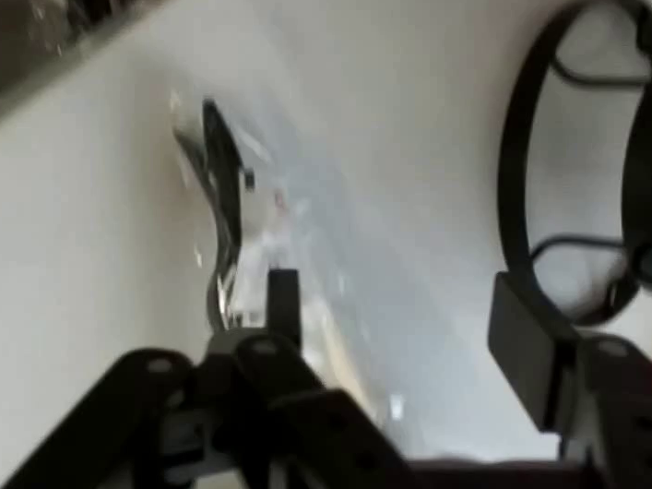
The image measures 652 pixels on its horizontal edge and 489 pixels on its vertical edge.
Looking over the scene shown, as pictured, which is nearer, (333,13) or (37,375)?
(37,375)

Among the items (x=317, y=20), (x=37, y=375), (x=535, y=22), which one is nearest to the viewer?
(x=37, y=375)

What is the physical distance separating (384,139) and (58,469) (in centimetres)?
32.8

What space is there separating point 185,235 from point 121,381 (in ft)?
0.662

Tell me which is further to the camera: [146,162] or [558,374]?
[146,162]

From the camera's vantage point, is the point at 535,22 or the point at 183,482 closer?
the point at 183,482

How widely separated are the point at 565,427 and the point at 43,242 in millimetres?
205

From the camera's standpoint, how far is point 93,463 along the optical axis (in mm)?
91

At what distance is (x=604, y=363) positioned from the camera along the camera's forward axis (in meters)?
0.125

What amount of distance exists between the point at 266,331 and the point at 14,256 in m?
0.167

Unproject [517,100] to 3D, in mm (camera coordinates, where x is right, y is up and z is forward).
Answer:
(130, 99, 473)

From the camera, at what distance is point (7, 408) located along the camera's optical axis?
0.849 ft

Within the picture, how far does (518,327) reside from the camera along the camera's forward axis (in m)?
0.155

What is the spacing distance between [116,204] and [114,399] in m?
0.190

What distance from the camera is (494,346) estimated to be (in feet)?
0.564

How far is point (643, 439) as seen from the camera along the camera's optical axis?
9.7 cm

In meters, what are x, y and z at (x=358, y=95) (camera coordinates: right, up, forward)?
(0.017, 0.083, 0.377)

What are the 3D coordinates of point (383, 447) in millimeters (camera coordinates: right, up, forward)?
(8, -27, 92)

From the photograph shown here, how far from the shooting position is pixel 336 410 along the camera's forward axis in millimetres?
99

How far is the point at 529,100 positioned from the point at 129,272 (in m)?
0.309

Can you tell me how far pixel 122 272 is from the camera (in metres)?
0.287

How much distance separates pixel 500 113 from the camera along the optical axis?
0.472 metres

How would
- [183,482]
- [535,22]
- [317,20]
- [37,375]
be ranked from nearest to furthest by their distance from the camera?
1. [183,482]
2. [37,375]
3. [317,20]
4. [535,22]
